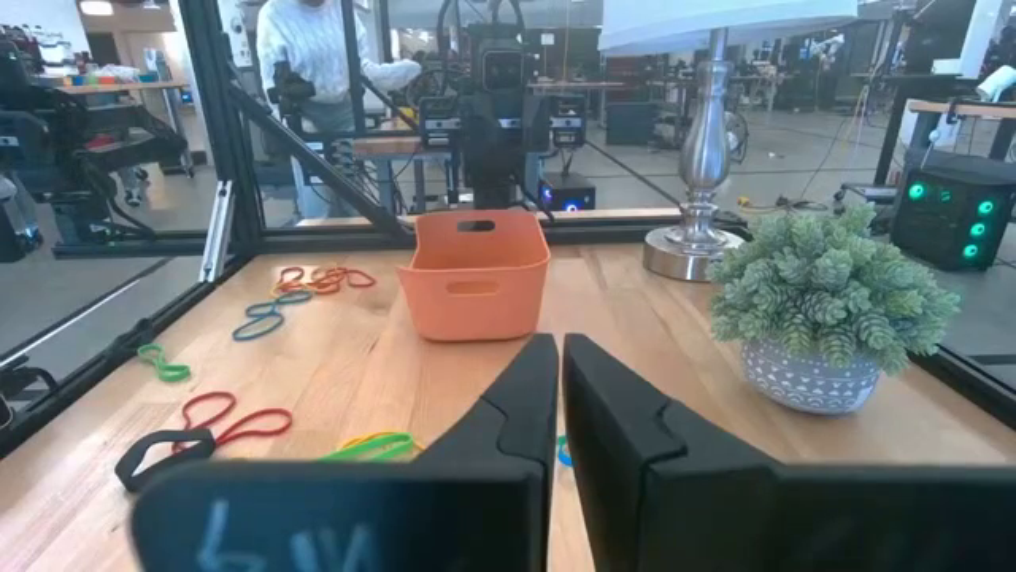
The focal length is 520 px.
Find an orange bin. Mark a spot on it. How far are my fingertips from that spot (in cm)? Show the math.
Where the fingertips would meet: at (558, 374), depth ≈ 10.9 cm
Orange bin: at (473, 277), depth ≈ 45.2 cm
Ahead = object depth − fingertip depth = 45.2 − 10.9 = 34.3 cm
Right of the fingertips ≈ -4.0 cm
Down from the fingertips ≈ -2.6 cm
Distance = √(ahead² + right² + down²) = √(34.3² + (-4.0)² + (-2.6)²) = 34.6 cm
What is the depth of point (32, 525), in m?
0.299
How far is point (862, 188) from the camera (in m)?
3.960
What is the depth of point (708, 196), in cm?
63.2
